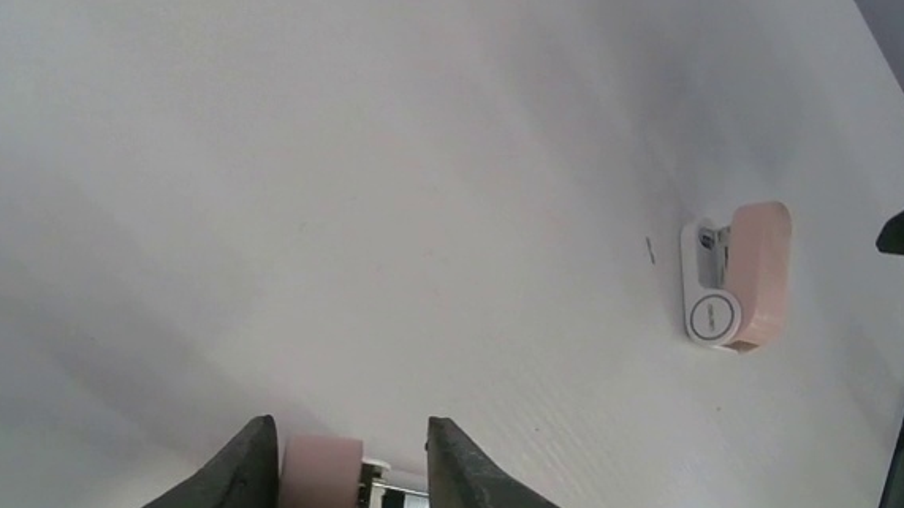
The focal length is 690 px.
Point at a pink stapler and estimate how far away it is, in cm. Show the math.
Position in the image: (735, 257)
Endpoints: (736, 211), (736, 350)
Span in the image = 350 - 211 = 139 px
Physical span ≈ 6.3 cm
Depth = focal length · physical span / span in the image = 690 · 6.3 / 139 = 31.3 cm
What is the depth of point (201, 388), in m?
0.19
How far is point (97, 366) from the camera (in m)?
0.18
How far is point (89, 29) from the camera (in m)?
0.20
